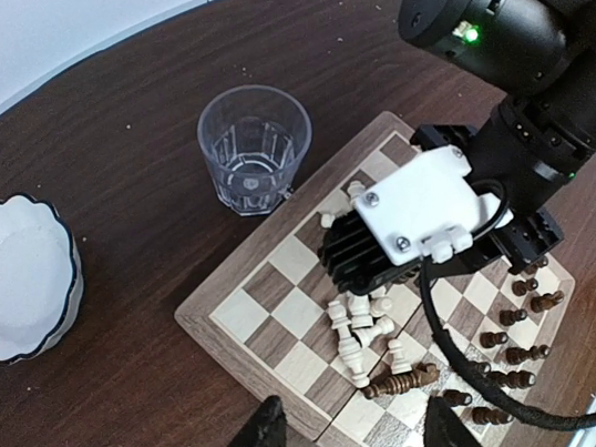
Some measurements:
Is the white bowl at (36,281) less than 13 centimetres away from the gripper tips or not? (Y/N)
N
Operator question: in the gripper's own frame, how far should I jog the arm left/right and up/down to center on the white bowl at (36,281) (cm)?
The sideways and vertical offset from the gripper's axis to the white bowl at (36,281) is 27.5 centimetres left and 5.9 centimetres down.
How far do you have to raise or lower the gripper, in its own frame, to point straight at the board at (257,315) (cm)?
The TCP, moving up or down in gripper coordinates to center on the board at (257,315), needs to go 9.1 centimetres down.
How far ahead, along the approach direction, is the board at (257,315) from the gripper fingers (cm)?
The gripper's remaining advance to be level with the board at (257,315) is 15.4 centimetres.
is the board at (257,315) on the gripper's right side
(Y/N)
N
